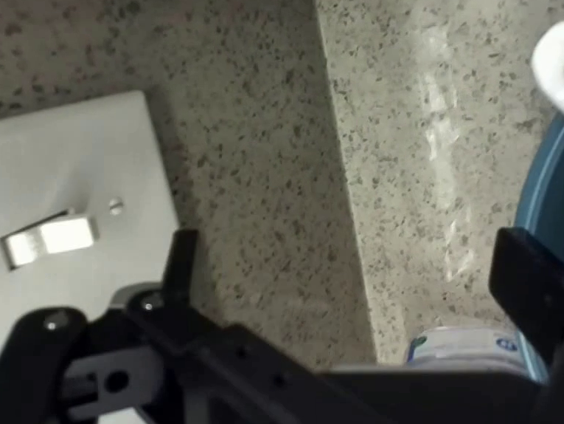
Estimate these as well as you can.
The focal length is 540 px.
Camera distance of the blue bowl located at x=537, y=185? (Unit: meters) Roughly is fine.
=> 0.18
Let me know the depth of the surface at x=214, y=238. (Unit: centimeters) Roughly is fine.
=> 23
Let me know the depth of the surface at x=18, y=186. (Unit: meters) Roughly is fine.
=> 0.15
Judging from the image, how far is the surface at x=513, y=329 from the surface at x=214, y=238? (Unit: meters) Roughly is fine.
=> 0.19
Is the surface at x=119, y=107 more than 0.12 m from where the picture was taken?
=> yes
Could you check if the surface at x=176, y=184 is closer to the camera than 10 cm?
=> no
